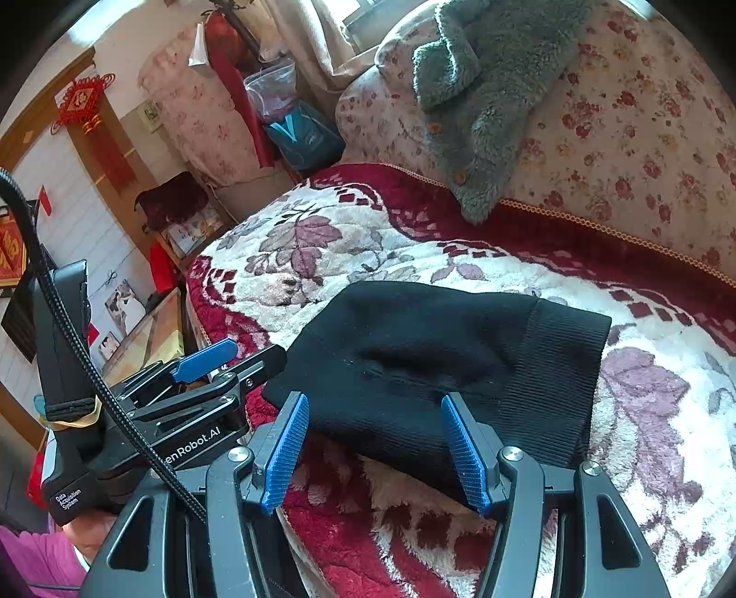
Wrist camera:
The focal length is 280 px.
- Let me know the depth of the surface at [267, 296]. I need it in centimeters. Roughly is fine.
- Somewhere near 44cm.
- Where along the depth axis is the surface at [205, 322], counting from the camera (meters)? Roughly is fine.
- Estimated at 0.43m.
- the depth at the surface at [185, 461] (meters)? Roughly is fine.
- 0.09m.
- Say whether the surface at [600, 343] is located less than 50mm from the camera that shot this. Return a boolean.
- false
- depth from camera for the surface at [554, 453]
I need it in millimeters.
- Around 99mm.
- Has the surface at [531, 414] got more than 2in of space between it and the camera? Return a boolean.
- true
